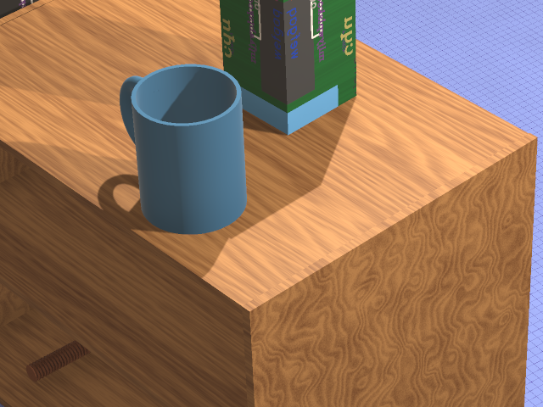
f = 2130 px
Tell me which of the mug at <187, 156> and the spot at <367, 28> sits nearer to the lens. the mug at <187, 156>
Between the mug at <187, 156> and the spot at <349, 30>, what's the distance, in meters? 0.2 m
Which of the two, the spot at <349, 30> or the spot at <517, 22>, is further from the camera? the spot at <517, 22>
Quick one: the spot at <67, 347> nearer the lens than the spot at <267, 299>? no
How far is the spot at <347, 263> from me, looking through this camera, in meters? 1.4 m
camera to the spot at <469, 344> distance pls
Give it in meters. 1.6 m
